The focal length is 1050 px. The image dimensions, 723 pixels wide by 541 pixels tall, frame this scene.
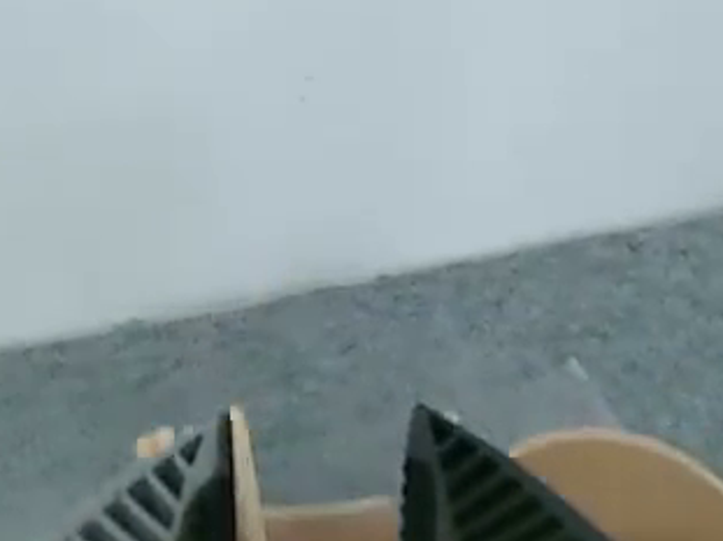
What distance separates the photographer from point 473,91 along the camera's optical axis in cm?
51.5

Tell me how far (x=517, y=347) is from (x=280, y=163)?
167mm

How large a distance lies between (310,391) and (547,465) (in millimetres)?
252

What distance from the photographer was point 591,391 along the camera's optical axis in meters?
0.549

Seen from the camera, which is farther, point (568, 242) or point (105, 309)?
point (568, 242)

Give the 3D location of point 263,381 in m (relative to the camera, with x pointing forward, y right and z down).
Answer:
(0.506, -0.047, 0.054)

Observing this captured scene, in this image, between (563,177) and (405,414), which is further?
(563,177)

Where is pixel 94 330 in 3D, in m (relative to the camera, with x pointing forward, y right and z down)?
(0.507, -0.130, 0.030)

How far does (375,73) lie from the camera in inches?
18.76

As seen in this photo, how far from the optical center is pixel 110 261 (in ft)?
1.586

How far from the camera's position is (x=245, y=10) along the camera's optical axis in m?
0.421

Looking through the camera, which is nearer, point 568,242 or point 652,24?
point 652,24

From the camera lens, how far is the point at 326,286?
0.566 m

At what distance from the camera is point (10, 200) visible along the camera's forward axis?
434 mm

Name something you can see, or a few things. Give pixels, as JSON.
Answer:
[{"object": "upright chopstick", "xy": [242, 493]}]

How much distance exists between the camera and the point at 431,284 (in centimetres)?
58.4

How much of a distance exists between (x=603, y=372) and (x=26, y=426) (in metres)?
0.294

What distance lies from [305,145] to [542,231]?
0.192 meters
